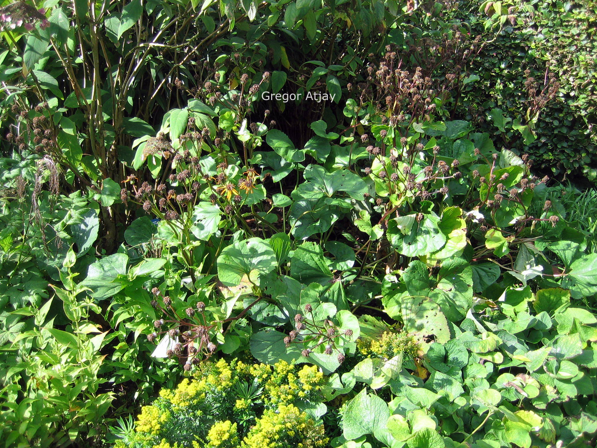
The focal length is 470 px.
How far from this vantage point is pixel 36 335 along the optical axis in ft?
6.10

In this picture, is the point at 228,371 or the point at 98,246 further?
the point at 98,246

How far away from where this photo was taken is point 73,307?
186 cm

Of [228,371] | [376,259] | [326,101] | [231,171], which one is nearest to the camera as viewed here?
[228,371]

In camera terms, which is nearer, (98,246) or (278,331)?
(278,331)

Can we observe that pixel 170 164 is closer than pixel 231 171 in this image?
No

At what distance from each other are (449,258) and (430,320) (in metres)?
0.32

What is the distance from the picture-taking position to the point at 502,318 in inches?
88.7

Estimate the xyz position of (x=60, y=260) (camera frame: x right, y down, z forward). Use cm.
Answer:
(-111, 17, 222)

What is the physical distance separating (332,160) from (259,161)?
1.58ft

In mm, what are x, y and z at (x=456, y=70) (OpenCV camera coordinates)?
(956, -924, 2857)

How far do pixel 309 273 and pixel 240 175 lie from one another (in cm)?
56

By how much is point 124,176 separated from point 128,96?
1.46 feet

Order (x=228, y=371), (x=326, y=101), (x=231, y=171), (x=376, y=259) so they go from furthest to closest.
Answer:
(x=326, y=101) > (x=376, y=259) > (x=231, y=171) > (x=228, y=371)

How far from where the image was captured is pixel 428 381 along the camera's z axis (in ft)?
6.07

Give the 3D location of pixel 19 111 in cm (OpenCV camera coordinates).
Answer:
(-135, -54, 230)

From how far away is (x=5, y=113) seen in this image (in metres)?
2.43

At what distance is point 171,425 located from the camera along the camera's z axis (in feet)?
5.28

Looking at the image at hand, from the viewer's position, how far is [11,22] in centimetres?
168

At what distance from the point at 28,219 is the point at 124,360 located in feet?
2.67

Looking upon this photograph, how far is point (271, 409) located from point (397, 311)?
0.81 metres

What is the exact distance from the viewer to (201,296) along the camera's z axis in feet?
6.59

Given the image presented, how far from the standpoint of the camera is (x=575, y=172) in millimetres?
3697
